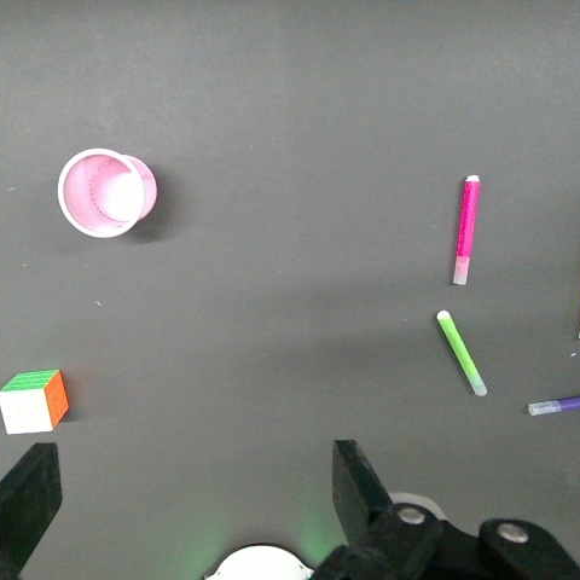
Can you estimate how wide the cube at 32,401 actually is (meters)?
about 0.085 m
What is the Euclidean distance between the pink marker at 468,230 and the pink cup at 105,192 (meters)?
about 0.444 m
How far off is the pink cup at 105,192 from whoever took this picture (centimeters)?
about 56.9 cm
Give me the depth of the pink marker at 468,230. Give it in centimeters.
about 56.8 cm
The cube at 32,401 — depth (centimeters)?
about 59.2 cm
